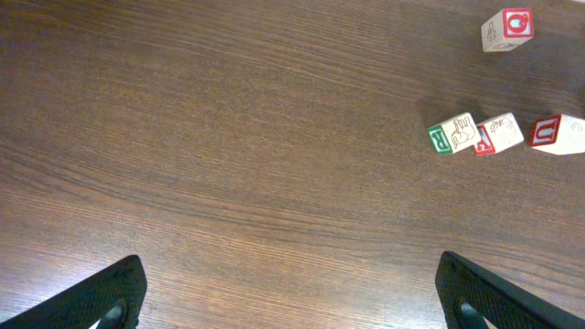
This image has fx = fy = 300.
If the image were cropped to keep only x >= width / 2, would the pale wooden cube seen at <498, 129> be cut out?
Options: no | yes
no

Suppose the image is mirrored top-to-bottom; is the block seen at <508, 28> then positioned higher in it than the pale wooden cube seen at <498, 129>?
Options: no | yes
no

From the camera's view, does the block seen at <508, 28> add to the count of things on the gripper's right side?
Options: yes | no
yes

